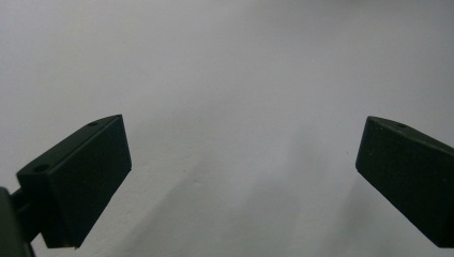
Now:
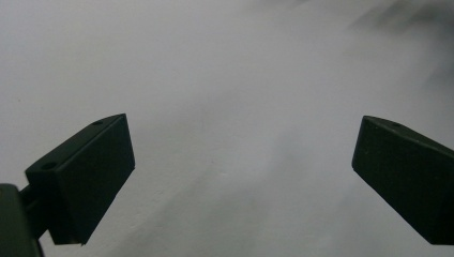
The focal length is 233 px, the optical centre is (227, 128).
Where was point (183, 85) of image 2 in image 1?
[152, 87]
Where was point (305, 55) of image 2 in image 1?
[284, 41]
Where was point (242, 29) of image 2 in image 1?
[215, 20]
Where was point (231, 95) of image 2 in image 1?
[205, 94]
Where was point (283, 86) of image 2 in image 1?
[260, 78]
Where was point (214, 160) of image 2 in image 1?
[187, 167]
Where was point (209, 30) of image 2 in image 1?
[179, 25]
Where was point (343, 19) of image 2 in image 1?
out of view
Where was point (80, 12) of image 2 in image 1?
[41, 18]
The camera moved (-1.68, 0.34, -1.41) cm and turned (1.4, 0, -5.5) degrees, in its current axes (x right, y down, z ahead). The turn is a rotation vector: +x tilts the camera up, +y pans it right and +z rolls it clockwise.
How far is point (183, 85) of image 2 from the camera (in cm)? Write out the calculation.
In image 1: (152, 87)
Lens distortion: small
Without the rotation = (152, 87) rotated by (-1.4, 0, 5.5) degrees = (156, 86)
Shift in x = 156 − 183 = -27 px
Pixels from centre = 156 − 227 = -71 px
Depth = (focal length × move right − pixels from centre × move ahead) / shift = (233 × (-1.68) − (-71) × (-1.41)) / (-27) = (-391.44 − 100.11) / (-27) = -491.55 / (-27) = 18.2 cm
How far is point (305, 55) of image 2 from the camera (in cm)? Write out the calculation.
In image 1: (284, 41)
Lens distortion: small
Without the rotation = (284, 41) rotated by (-1.4, 0, 5.5) degrees = (291, 53)
Shift in x = 291 − 305 = -14 px
Pixels from centre = 291 − 227 = 64 px
Depth = (focal length × move right − pixels from centre × move ahead) / shift = (233 × (-1.68) − 64 × (-1.41)) / (-14) = (-391.44 − (-90.24)) / (-14) = -301.2 / (-14) = 21.5 cm
